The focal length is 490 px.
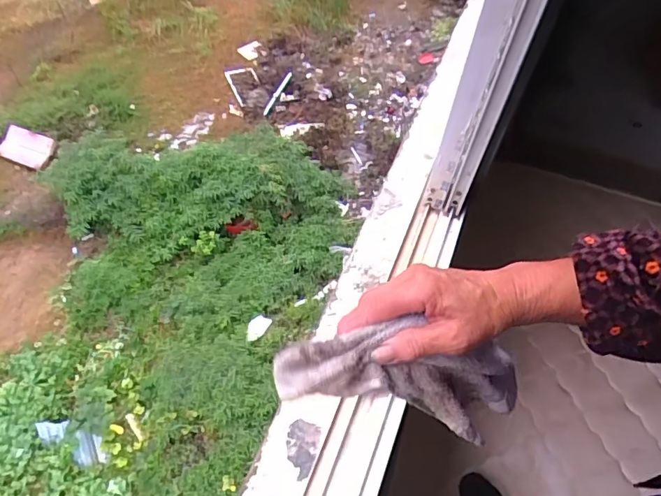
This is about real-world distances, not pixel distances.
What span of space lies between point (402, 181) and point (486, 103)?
24.7 centimetres

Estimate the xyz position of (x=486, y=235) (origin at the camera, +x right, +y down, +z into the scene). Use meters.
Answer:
(0.536, -0.044, 1.671)

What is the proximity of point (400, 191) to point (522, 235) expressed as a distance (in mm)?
1073

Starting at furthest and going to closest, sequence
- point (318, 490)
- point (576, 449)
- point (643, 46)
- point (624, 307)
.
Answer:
point (643, 46), point (576, 449), point (318, 490), point (624, 307)

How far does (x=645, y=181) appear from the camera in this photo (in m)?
1.818

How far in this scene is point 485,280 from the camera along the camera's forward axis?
379mm

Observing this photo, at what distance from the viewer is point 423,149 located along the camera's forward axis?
838mm

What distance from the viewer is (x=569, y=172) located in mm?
1683

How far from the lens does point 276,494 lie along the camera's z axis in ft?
1.700

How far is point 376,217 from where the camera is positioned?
74.7cm

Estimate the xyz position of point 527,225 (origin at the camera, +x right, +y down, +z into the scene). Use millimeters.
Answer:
(685, -77, 1695)

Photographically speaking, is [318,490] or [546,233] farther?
[546,233]

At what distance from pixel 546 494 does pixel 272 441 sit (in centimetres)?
76.6

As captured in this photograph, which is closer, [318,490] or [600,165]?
[318,490]

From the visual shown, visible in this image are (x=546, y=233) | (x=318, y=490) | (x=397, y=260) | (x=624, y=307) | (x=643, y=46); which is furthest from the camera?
(x=546, y=233)

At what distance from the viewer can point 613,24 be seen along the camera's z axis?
134.3 cm

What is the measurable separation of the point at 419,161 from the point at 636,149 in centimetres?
132.2

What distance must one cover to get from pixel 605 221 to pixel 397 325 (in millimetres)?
1643

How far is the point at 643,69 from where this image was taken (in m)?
1.513

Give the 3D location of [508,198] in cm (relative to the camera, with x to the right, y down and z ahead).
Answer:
(59.5, -16.5, 162.7)

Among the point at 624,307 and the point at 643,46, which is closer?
the point at 624,307

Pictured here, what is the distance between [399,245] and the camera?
0.722 meters

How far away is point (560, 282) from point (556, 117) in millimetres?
1314
